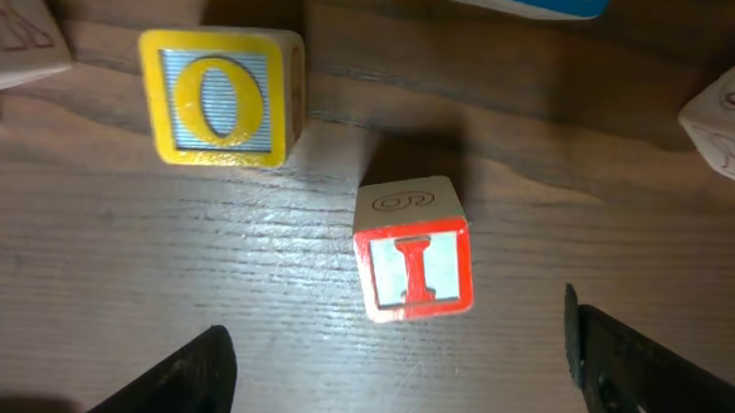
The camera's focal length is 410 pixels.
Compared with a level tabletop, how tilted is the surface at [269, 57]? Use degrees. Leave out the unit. 3
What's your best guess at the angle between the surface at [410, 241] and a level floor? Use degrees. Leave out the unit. 4
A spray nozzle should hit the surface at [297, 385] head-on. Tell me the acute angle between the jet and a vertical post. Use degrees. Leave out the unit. 0
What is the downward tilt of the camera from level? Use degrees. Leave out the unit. 65
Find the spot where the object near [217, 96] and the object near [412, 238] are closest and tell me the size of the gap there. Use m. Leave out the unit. 0.024
